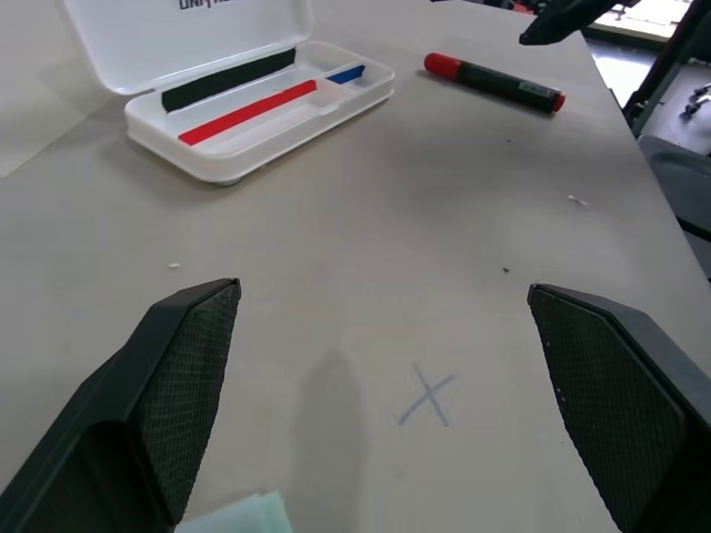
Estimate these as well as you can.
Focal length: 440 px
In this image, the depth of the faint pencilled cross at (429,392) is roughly 18 cm.
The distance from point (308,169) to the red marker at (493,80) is 22 cm.
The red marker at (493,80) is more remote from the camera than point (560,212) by 11 cm.
